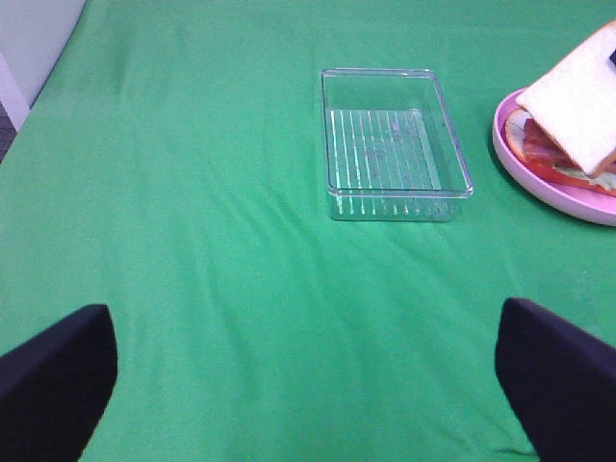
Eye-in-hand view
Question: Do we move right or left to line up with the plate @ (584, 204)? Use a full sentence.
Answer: In the photo, the plate is found to the right of the gripper.

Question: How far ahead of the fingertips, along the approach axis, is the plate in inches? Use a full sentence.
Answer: In the pointing direction, the distance still to close between the jaws and the plate is 12.7 inches.

